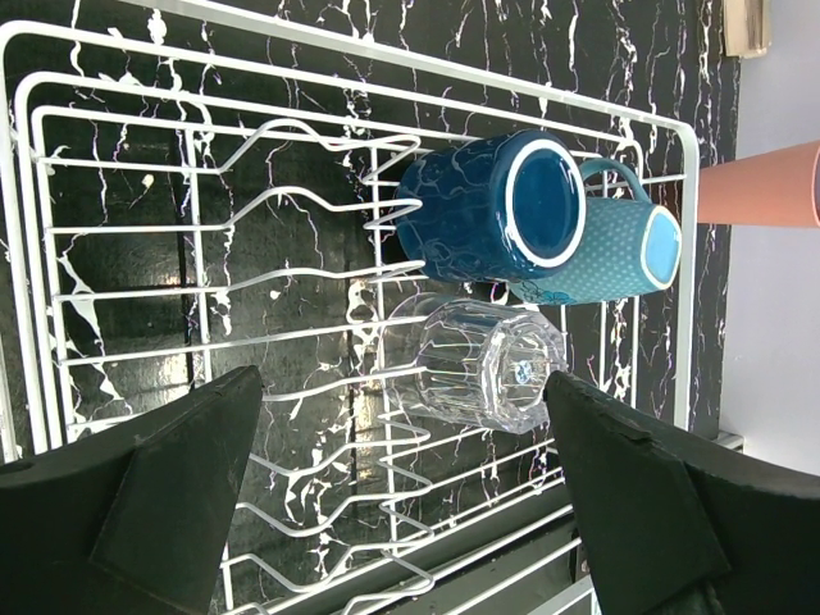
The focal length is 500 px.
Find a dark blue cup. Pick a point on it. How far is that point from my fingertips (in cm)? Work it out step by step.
Where the fingertips would meet: at (405, 377), depth ≈ 14.9 cm
Dark blue cup: at (502, 214), depth ≈ 25.6 cm
Ahead = object depth − fingertip depth = 25.6 − 14.9 = 10.7 cm
Right of the fingertips ≈ 4.9 cm
Down from the fingertips ≈ -6.9 cm
Straight-line distance = √(ahead² + right² + down²) = √(10.7² + 4.9² + (-6.9)²) = 13.6 cm
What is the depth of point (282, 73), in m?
0.262
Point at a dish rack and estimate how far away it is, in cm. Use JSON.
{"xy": [372, 147], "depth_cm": 32.9}
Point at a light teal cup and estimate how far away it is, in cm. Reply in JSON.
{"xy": [628, 255], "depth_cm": 30.9}
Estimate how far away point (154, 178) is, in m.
0.256
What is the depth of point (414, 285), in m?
0.359
